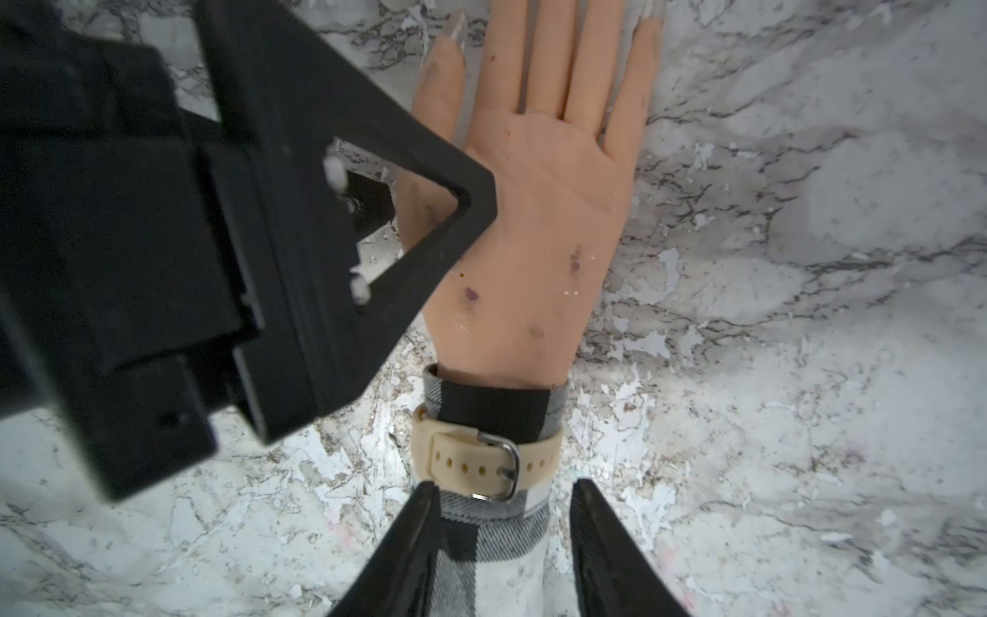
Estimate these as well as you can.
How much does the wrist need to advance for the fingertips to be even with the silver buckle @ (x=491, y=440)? Estimated 0.020 metres.
